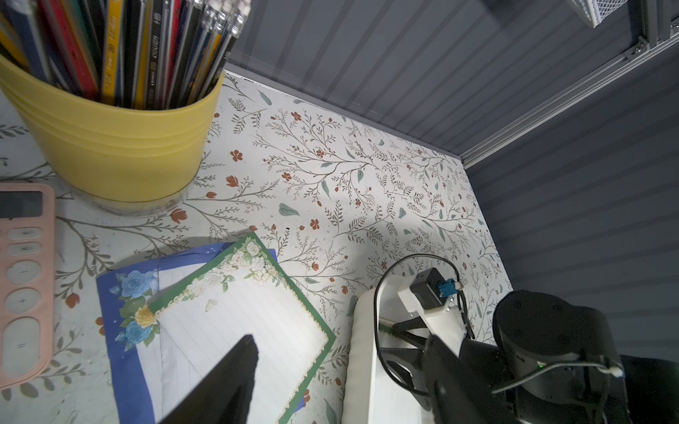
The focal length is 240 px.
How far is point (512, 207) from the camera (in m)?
0.733
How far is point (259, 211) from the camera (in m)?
0.316
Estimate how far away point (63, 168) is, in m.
0.165
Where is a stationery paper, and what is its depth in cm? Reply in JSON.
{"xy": [239, 298], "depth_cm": 25.5}
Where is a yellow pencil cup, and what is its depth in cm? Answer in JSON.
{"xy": [128, 155], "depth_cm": 15.1}
